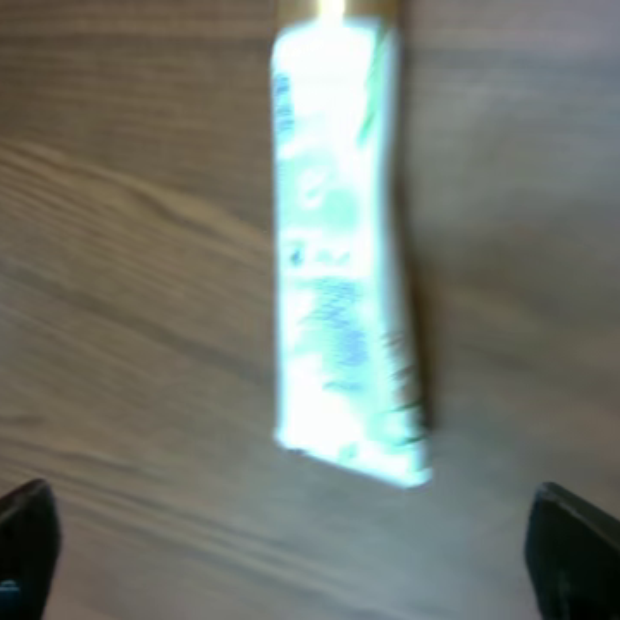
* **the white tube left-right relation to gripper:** Right
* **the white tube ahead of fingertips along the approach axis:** 13 centimeters
